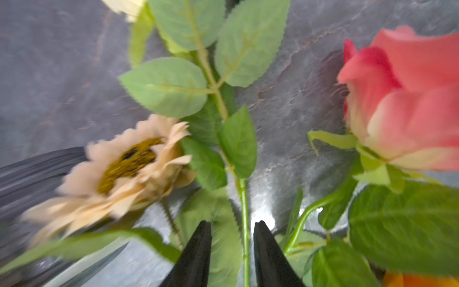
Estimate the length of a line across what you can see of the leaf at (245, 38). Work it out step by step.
Actual size ≈ 3.3 cm
Edges: (219, 33), (279, 46)
Size in the image = √((279 - 219)² + (46 - 33)²) = 61 px
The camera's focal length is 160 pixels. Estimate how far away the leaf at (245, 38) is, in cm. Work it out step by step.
Distance = focal length · actual size / size in the image = 160 · 3.3 / 61 = 8.7 cm
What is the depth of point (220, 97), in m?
0.10
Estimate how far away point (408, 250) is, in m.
0.06
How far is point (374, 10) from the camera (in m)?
0.09
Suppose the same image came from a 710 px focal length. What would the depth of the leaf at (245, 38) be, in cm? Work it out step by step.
Distance = focal length · actual size / size in the image = 710 · 3.3 / 61 = 38.4 cm
